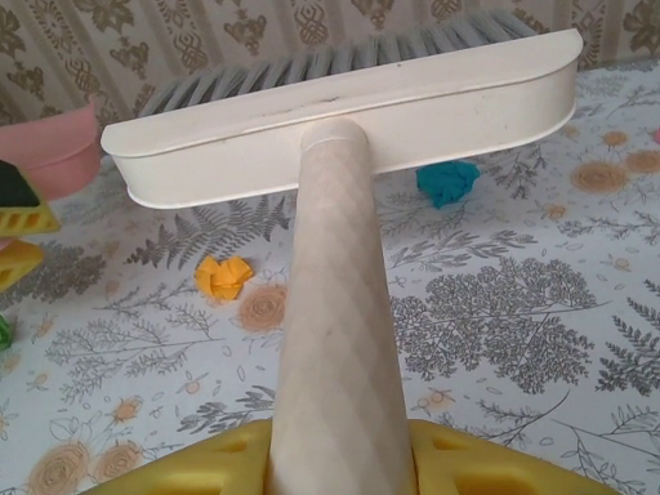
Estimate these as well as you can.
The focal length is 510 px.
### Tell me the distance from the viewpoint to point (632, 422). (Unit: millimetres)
262 millimetres

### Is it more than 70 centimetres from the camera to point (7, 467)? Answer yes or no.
no

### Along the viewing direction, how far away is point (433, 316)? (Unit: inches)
13.4 inches

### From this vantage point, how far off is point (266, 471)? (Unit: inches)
3.1 inches

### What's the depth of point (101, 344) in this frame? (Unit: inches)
15.5 inches

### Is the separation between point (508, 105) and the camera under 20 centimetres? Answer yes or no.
yes

